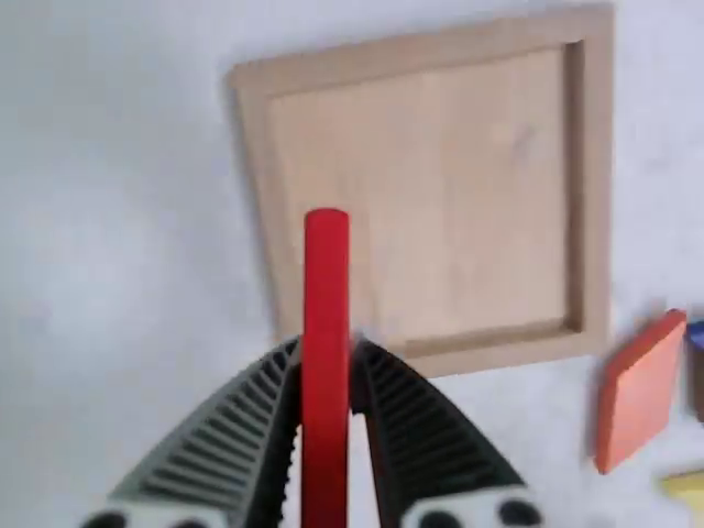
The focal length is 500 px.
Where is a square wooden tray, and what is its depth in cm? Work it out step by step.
Pixel: (594, 165)
Edge pixels: (419, 35), (464, 371)
Span in the image = √((464 − 419)² + (371 − 35)²) = 339 px
Real span ≈ 12.7 cm
Distance = focal length × real span ÷ span in the image = 500 × 12.7 ÷ 339 = 18.7 cm
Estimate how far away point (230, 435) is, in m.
0.09
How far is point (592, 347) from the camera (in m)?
0.20
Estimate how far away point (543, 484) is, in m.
0.23
